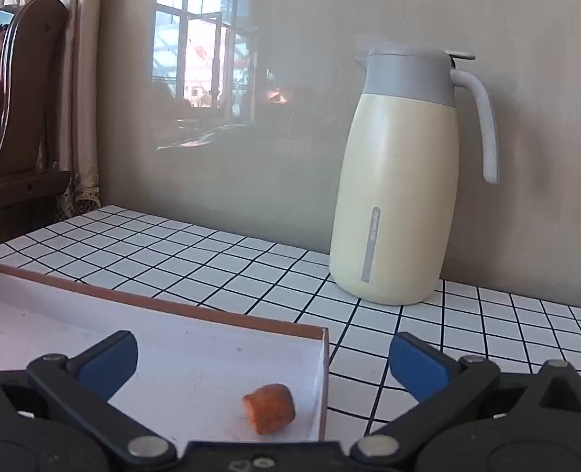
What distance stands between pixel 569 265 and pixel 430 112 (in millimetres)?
317

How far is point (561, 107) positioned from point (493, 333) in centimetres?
30.9

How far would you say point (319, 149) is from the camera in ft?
1.792

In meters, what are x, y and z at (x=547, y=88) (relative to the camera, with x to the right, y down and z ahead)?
(0.340, -0.193, 0.406)

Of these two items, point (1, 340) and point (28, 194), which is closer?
point (1, 340)

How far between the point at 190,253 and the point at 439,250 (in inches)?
12.09

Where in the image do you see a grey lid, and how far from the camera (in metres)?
(408,76), 0.352 metres

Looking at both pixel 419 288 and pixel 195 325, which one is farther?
pixel 419 288

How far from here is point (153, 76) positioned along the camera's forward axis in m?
0.610

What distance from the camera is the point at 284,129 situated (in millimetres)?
556

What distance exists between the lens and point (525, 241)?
46.9 cm

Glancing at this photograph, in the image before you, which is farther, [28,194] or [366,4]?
[28,194]

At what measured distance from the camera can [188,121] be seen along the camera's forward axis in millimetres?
609

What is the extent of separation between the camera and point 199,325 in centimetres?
28.8

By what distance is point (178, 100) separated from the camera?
60.6 centimetres

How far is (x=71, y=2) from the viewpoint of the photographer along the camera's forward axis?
0.557 metres

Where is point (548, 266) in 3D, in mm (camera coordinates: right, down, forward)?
(365, 41, 463)

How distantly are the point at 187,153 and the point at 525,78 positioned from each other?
52.9cm
